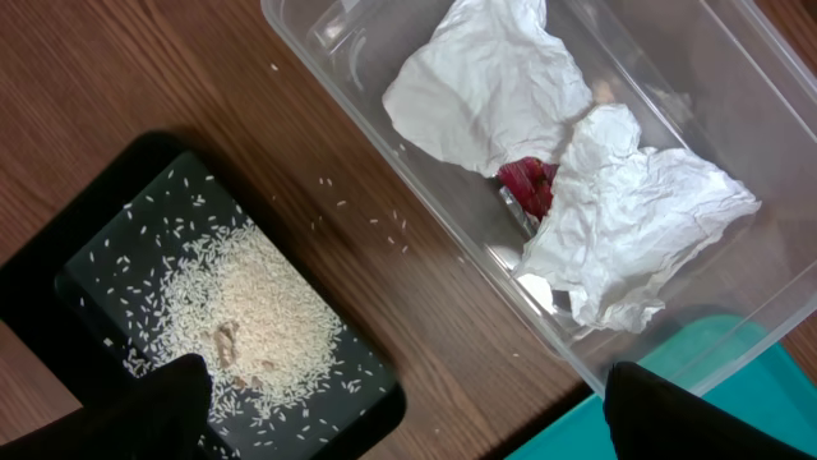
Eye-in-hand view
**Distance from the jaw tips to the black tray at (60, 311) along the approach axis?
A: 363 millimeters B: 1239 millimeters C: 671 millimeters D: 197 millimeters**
D

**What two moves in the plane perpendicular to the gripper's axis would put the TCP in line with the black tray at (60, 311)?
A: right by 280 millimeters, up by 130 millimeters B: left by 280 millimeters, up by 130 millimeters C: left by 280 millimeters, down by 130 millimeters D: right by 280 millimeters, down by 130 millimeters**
C

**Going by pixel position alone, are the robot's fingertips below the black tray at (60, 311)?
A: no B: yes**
B

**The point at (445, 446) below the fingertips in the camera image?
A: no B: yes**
B

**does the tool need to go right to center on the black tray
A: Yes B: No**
B

